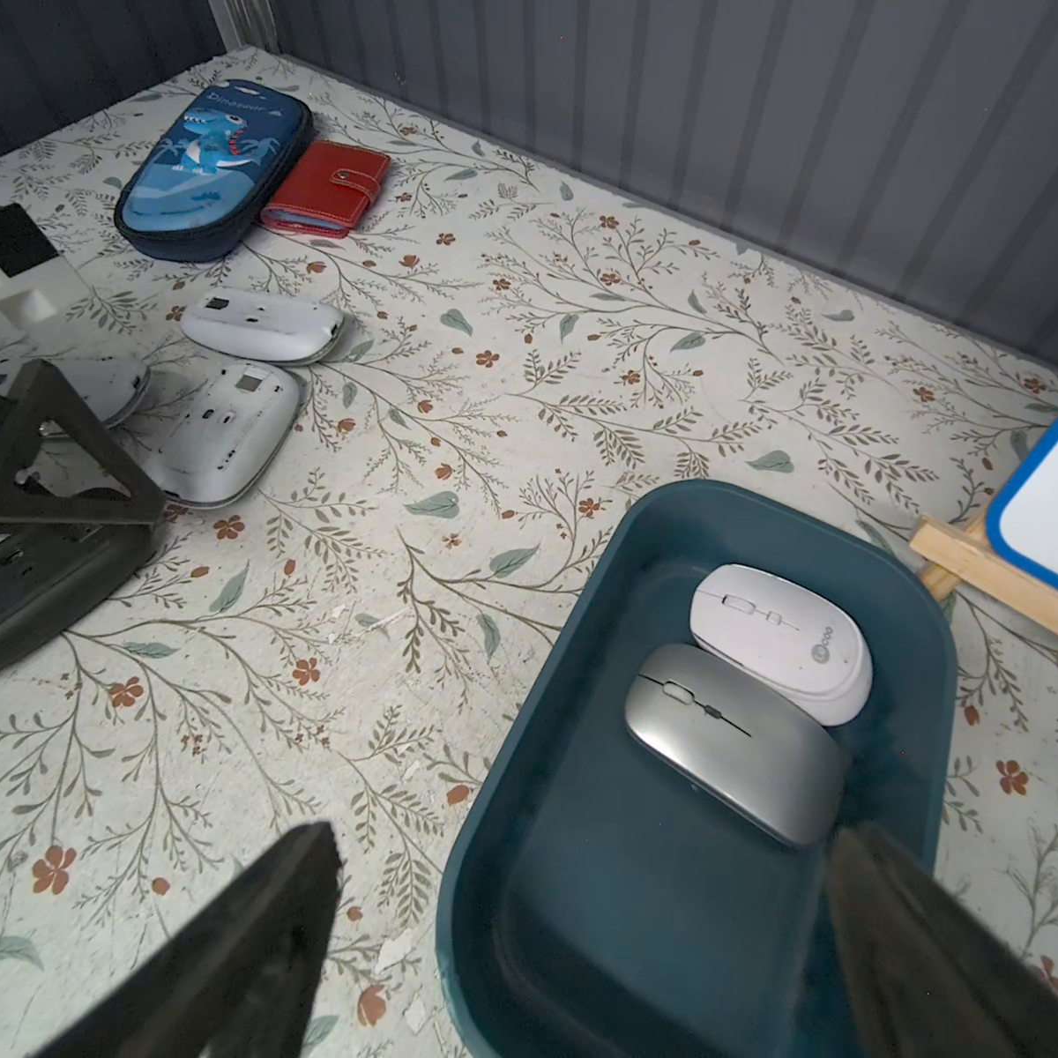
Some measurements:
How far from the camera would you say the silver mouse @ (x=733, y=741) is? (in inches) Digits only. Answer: 10.9
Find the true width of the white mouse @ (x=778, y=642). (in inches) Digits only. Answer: 2.1
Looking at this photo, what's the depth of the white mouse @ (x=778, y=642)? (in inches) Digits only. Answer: 11.8
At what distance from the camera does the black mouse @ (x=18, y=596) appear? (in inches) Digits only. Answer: 12.0
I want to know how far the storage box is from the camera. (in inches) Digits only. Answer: 10.4
